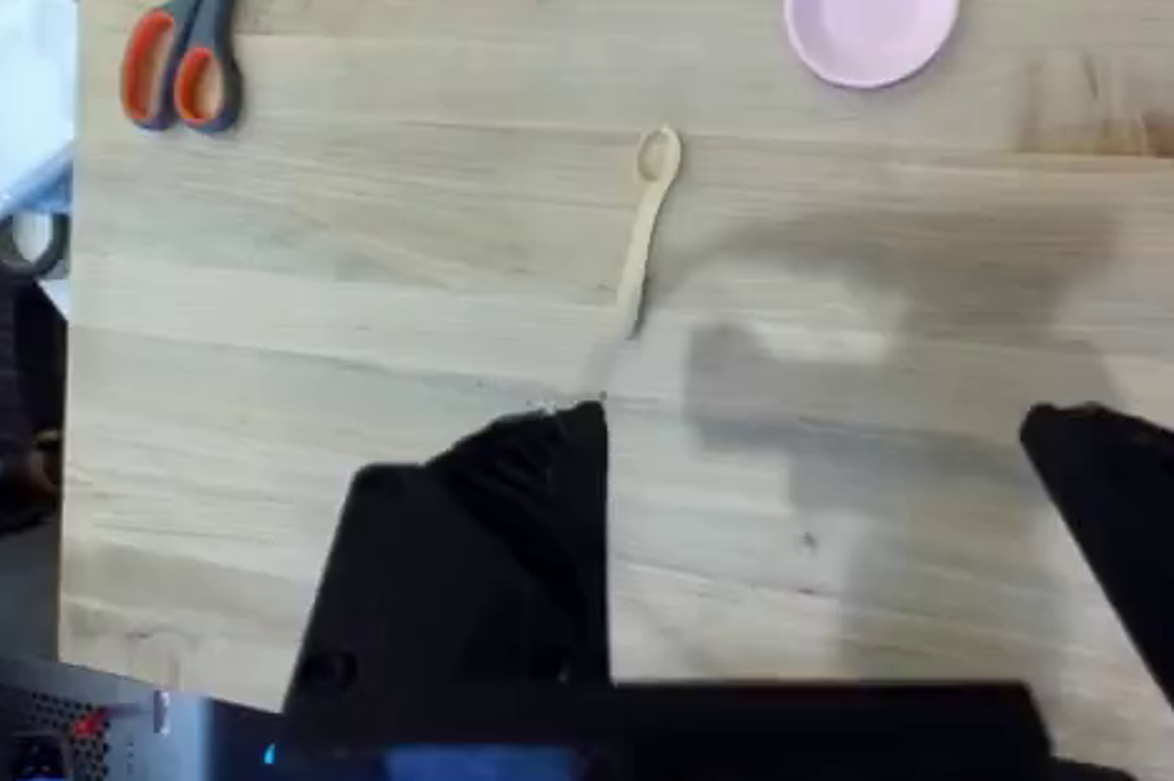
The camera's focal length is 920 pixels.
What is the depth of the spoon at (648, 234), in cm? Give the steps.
Actual span ≈ 10.7 cm
Endpoints: (634, 333), (664, 126)
Span in the image = √((664 - 634)² + (333 - 126)²) = 209 px
Depth = focal length · actual span / span in the image = 920 · 10.7 / 209 = 47.1 cm
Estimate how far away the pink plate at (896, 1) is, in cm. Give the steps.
Actual span ≈ 7.7 cm
Endpoints: (787, 1), (958, 1)
Span in the image = 958 - 787 = 171 px
Depth = focal length · actual span / span in the image = 920 · 7.7 / 171 = 41.4 cm
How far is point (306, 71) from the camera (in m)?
0.521
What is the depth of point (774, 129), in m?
0.454
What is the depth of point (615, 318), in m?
0.481
